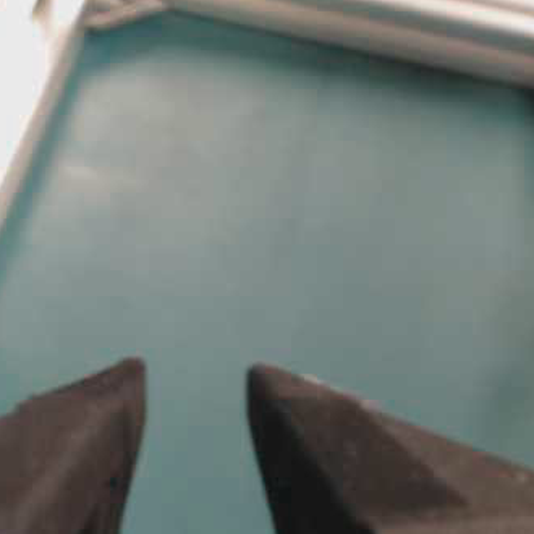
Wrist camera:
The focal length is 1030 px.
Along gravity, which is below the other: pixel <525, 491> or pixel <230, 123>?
Pixel <230, 123>
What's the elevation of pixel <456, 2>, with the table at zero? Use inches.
1.0 in
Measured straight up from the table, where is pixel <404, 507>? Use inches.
9.7 in
